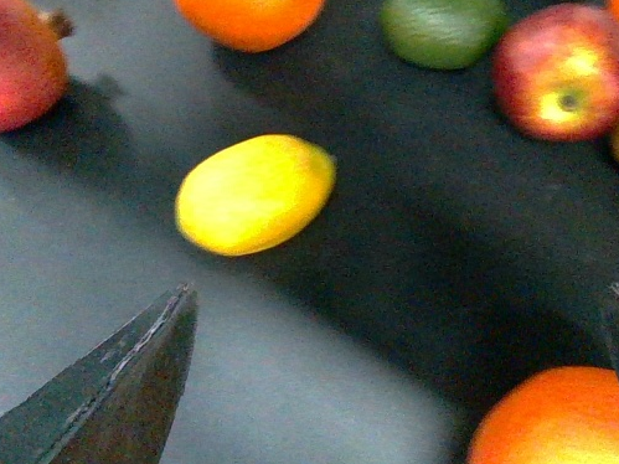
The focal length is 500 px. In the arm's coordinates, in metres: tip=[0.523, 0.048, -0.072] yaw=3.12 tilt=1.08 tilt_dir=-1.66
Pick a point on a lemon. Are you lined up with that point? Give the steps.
Lemon: at (257, 192)
Where the gripper would land if lowered vertically: (325, 409)
Gap right in the image: about -0.041 m
Gap up in the image: about 0.087 m
Image right, in the arm's axes = (cos(yaw), sin(yaw)) = (cos(3.12), sin(3.12)) = (-1.000, 0.022)
Image up, in the arm's axes = (-sin(yaw), cos(yaw)) = (-0.022, -1.000)
Move = gap right * image right + gap up * image up = -0.041 * (-1.000, 0.022) + 0.087 * (-0.022, -1.000) = (0.039, -0.088) m
Goal = tip + move = (0.523, 0.048) + (0.039, -0.088) = (0.562, -0.040) m
Distance to move = sqrt(0.039^2 + (-0.088)^2) = 0.096 m
Lined up (within 0.02 m)? 0.096 >= 0.02, so no
